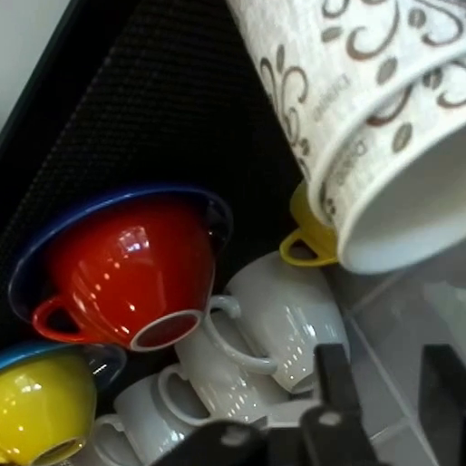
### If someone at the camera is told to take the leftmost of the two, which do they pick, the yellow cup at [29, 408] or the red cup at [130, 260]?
the yellow cup

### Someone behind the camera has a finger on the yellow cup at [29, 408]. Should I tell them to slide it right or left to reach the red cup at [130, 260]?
right

